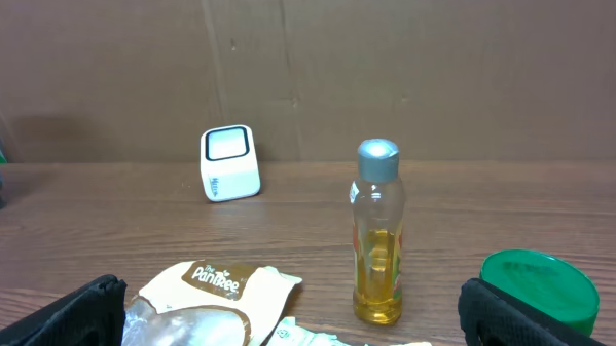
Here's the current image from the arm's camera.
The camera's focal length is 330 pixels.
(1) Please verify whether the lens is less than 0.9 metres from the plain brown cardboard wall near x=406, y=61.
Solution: yes
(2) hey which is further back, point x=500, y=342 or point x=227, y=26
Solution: point x=227, y=26
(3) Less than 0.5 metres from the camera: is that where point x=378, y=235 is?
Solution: yes
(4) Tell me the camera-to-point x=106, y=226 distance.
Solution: around 0.502 metres
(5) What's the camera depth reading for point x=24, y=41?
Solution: around 0.692 metres
